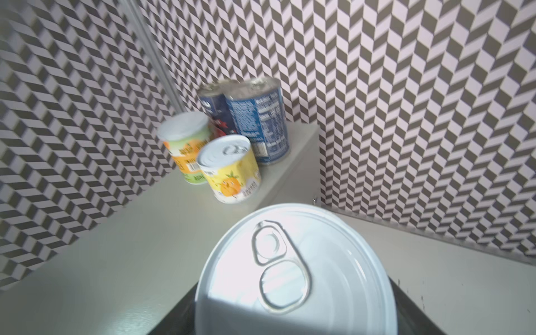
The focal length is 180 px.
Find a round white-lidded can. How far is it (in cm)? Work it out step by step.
Location: (294, 276)
Opposite edges: (203, 269), (383, 269)
Size in pixels = 383 - 203 = 180 px
Real size ~ 6.9 cm
Depth = focal length * real size / size in pixels = 180 * 6.9 / 180 = 6.9 cm
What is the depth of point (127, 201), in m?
0.656
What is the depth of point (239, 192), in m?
0.262
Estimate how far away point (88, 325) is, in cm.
17.9
